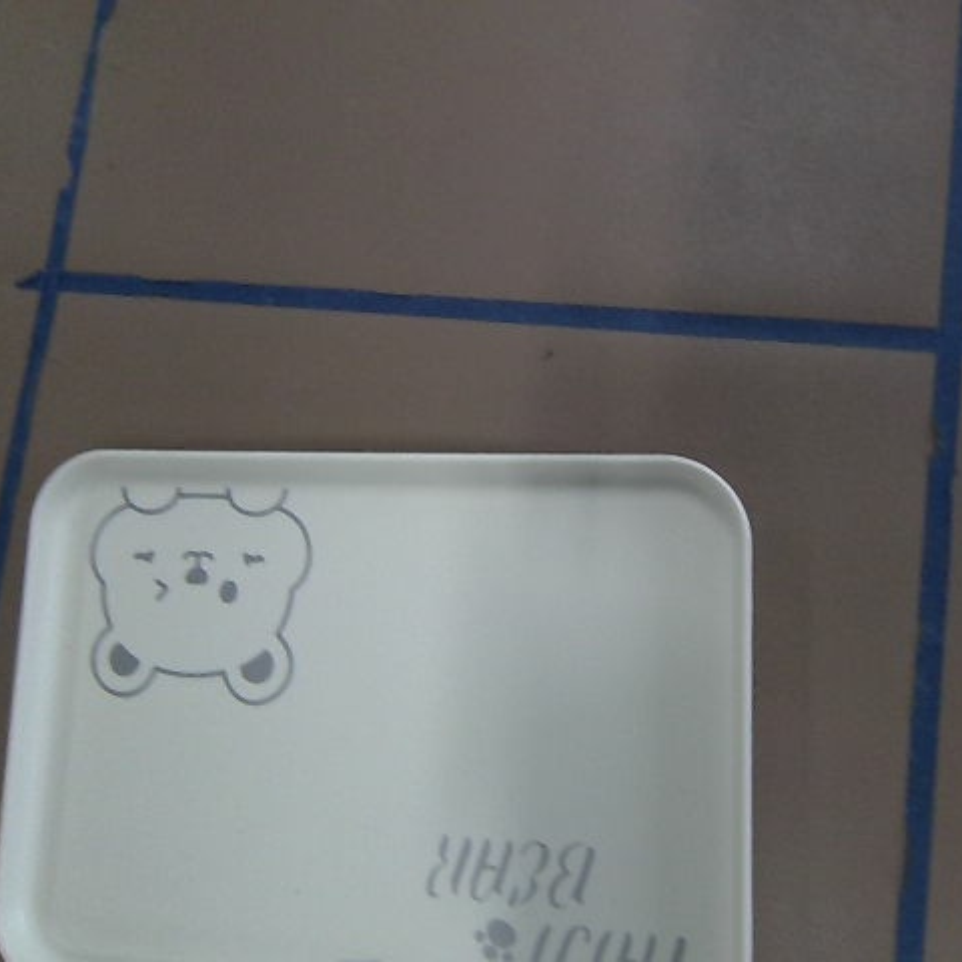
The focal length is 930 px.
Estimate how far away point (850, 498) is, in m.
0.361
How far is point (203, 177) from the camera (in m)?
0.430
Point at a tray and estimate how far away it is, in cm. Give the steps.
Pixel: (353, 706)
Edge pixels: (15, 706), (748, 706)
Size in pixels = 748 - 15 = 733 px
Real size: about 31.0 cm
Depth = focal length * real size / size in pixels = 930 * 31.0 / 733 = 39.3 cm
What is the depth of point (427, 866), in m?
0.366
